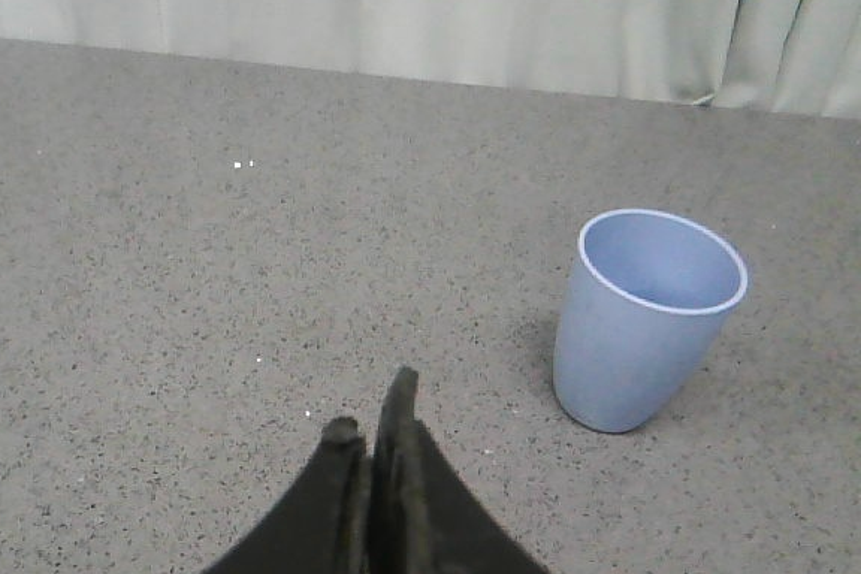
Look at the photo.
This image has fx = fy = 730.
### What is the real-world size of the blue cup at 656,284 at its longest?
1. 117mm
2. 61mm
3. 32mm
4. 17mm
1.

